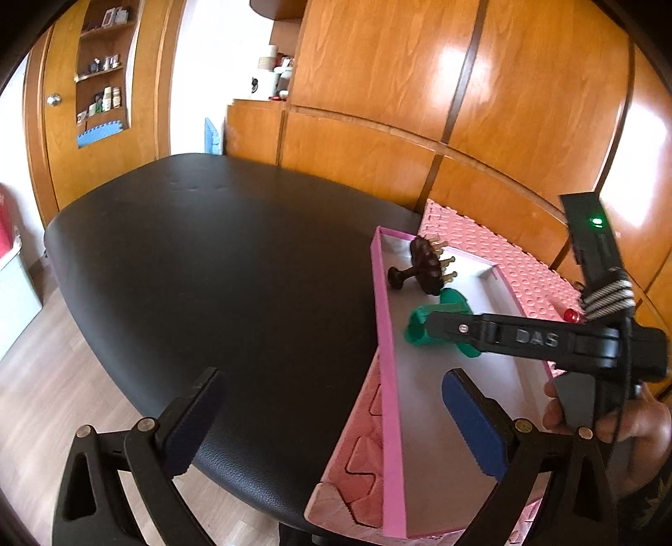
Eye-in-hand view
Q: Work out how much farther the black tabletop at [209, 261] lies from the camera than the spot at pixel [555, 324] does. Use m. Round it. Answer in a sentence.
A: The front-to-back separation from the spot at pixel [555, 324] back to the black tabletop at [209, 261] is 0.21 meters.
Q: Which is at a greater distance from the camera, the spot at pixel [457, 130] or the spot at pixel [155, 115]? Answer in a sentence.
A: Comparing the spot at pixel [457, 130] with the spot at pixel [155, 115], the object at greater depth is the spot at pixel [155, 115].
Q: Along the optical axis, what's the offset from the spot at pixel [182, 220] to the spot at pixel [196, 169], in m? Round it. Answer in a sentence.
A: From the viewpoint, the spot at pixel [196, 169] is farther than the spot at pixel [182, 220] by approximately 0.17 meters.
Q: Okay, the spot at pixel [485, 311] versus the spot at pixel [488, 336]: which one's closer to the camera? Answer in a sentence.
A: Of the spot at pixel [485, 311] and the spot at pixel [488, 336], nearest the camera position is the spot at pixel [488, 336].
